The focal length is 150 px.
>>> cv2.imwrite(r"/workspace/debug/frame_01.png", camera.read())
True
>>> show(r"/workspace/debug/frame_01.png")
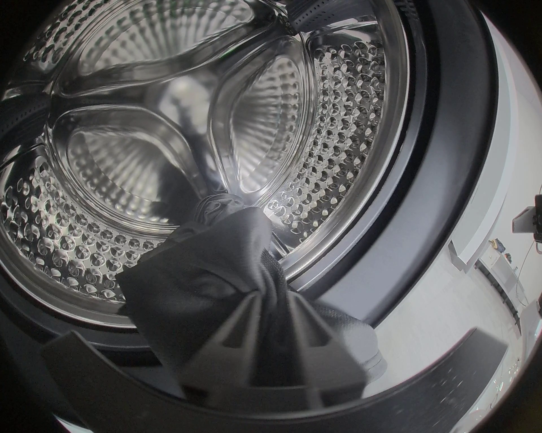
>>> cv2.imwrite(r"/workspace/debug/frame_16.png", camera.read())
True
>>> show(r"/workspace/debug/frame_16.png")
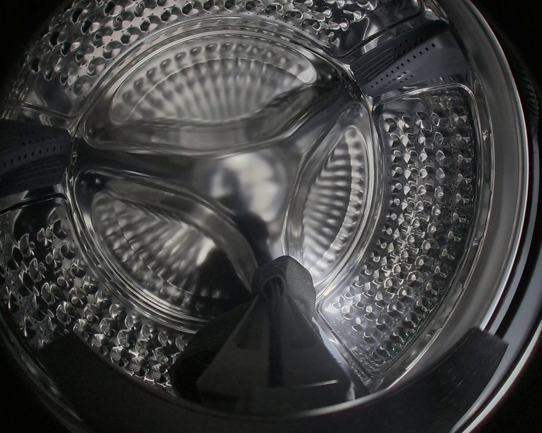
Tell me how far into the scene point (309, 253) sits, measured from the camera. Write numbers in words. two hundred twenty-seven millimetres
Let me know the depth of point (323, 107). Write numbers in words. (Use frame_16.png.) one hundred sixty-five millimetres
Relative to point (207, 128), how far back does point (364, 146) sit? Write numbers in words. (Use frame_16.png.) ninety-two millimetres
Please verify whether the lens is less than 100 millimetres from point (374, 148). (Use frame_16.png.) no
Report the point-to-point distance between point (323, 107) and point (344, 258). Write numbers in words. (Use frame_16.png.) two hundred sixty-six millimetres
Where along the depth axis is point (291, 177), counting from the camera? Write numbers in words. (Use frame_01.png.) three hundred thirty-one millimetres
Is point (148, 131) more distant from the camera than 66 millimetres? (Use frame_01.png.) yes
